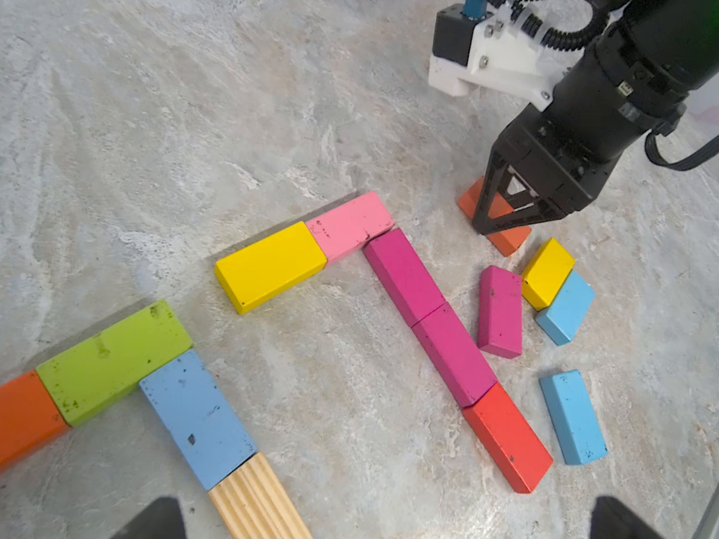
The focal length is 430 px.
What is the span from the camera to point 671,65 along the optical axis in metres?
0.203

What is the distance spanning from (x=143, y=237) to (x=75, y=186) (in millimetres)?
44

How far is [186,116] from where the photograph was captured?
0.287 m

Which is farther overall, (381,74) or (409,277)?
(381,74)

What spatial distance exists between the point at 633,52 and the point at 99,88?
30.8 cm

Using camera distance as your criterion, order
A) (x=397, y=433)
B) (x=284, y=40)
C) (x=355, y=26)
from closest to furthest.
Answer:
1. (x=397, y=433)
2. (x=284, y=40)
3. (x=355, y=26)

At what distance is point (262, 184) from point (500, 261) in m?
0.184

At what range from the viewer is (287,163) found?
298 mm

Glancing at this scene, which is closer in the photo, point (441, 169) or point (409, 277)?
point (409, 277)

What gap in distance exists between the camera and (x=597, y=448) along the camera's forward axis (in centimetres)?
27.7

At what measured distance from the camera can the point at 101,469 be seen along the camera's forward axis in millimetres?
205

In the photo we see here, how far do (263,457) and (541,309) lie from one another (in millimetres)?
219

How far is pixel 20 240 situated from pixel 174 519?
0.656ft

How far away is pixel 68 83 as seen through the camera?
0.270 m

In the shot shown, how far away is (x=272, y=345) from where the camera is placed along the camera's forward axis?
24.9cm

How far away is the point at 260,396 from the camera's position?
237 millimetres

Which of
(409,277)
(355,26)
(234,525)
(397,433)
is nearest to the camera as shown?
(234,525)

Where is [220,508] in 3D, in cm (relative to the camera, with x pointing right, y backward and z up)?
(-6.3, -20.1, -10.3)

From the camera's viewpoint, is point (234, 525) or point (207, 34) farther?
point (207, 34)

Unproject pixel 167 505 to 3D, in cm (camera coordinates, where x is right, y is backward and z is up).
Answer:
(-3.9, -9.2, -4.6)

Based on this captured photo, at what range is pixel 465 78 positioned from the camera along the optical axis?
0.284 m

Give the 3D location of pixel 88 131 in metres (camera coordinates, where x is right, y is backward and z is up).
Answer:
(-0.157, -0.262, 0.076)

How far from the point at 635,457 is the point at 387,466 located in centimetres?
19.7
